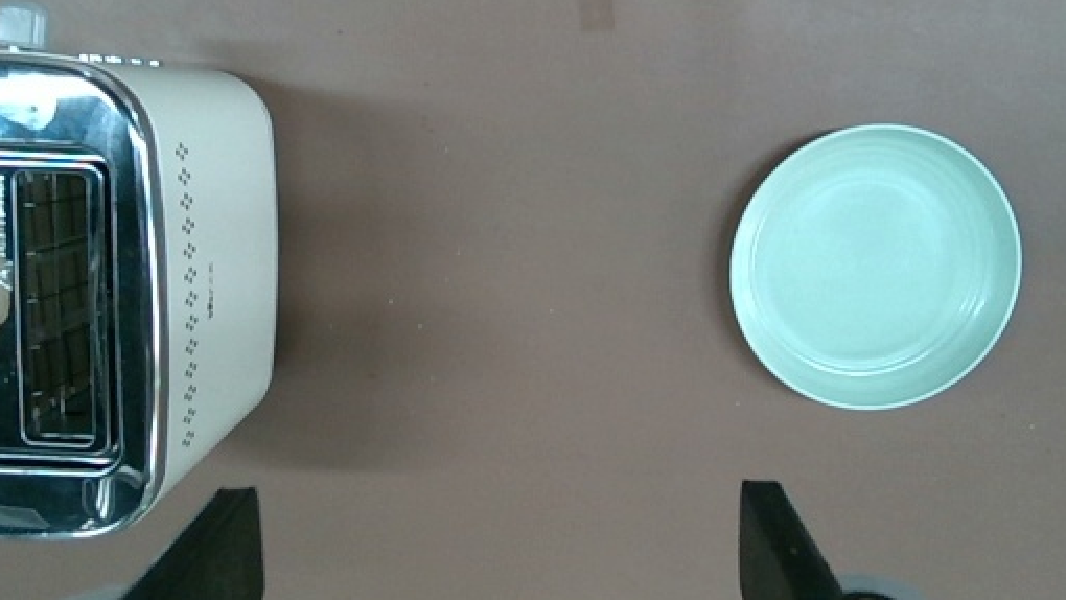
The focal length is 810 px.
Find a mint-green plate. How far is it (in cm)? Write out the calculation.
Location: (876, 260)
Opposite edges: (732, 267), (1021, 267)
Size in the image = 1021 - 732 = 289 px
Physical size: about 19.8 cm
Distance = focal length * physical size / size in the image = 810 * 19.8 / 289 = 55.5 cm
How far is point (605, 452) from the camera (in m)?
0.59
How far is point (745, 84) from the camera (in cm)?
56.0
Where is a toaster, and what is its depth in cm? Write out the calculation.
Location: (124, 172)
Opposite edges: (79, 57), (79, 536)
Size in the image = 536 - 57 = 479 px
Physical size: about 24.5 cm
Distance = focal length * physical size / size in the image = 810 * 24.5 / 479 = 41.4 cm
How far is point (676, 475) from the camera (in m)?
0.59
